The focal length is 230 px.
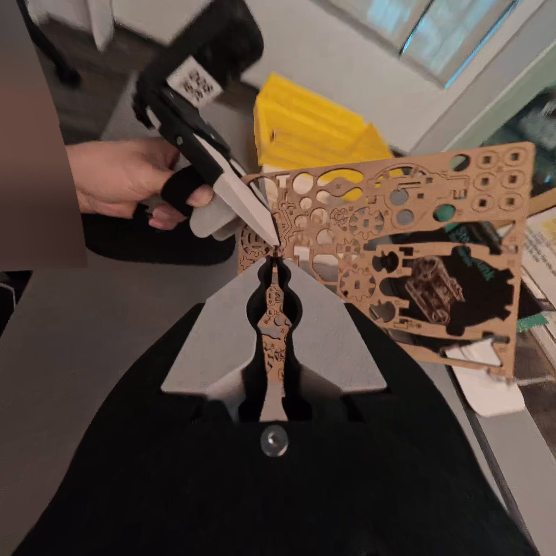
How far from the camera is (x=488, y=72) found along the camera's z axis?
2368 millimetres

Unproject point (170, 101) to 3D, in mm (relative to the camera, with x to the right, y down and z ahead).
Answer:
(-79, -130, 172)

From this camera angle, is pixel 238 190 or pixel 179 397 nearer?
pixel 179 397

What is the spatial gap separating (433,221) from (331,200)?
0.212 ft

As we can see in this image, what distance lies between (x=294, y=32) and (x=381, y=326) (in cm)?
287.9

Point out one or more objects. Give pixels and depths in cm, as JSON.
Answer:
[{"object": "sheet", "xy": [481, 231], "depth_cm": 32.2}]

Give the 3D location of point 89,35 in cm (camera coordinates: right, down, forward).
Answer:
(-141.7, -182.9, 175.7)

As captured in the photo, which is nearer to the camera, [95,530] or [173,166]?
[95,530]

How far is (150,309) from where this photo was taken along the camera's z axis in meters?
0.265

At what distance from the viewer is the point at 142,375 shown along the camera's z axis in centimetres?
6.8

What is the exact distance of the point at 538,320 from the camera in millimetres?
266

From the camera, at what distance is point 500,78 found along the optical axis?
2269 millimetres

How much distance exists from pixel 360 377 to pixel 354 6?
3113 millimetres

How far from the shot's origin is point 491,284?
1.005 ft

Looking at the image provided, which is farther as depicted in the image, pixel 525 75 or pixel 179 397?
pixel 525 75

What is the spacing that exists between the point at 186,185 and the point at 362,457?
0.188m

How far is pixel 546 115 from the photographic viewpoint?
2.438m

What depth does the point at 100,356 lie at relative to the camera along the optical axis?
22.6cm
